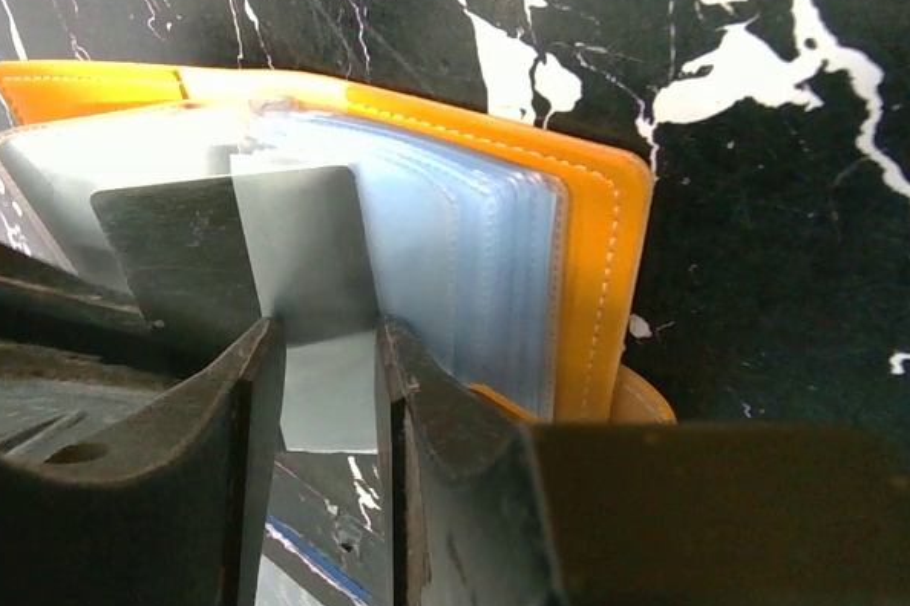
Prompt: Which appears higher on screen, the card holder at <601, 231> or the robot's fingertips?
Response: the card holder at <601, 231>

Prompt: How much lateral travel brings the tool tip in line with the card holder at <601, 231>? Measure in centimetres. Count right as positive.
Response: +4.4

